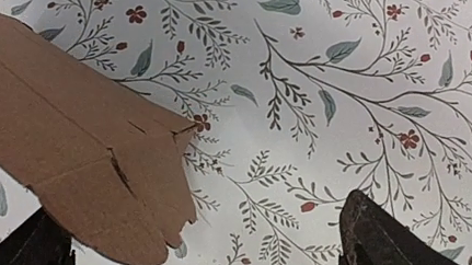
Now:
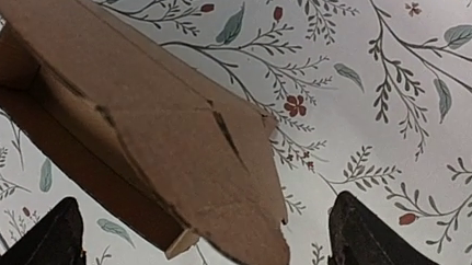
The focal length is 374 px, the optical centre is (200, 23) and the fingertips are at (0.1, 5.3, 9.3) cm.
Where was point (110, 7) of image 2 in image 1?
[39, 48]
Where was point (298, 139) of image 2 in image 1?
[206, 150]
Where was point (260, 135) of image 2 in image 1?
[169, 152]
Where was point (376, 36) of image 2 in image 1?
[265, 59]
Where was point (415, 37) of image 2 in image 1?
[300, 57]
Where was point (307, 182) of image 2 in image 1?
[218, 184]
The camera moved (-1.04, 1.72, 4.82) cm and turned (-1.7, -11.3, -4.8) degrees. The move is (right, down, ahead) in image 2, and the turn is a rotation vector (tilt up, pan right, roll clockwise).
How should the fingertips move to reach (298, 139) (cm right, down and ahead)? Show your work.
In image 1: (206, 150)
Lens distortion: too large to triangulate
Depth by eye ≈ 21.5 cm
Right of the camera ≈ 5.9 cm
Down from the camera ≈ 7.0 cm
Offset = (right, down, depth) − fingertips = (5.9, 7.0, 21.5) − (0.1, 5.3, 9.3) = (5.8, 1.7, 12.2) cm
If I closed now, would that point be between the fingertips? no
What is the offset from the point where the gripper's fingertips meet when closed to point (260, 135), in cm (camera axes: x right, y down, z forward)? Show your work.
In image 1: (169, 152)
Lens distortion: too large to triangulate
Depth by eye ≈ 20.9 cm
Right of the camera ≈ 3.4 cm
Down from the camera ≈ 6.5 cm
Offset = (right, down, depth) − fingertips = (3.4, 6.5, 20.9) − (0.1, 5.3, 9.3) = (3.3, 1.2, 11.6) cm
If I closed now, would that point be between the fingertips? no
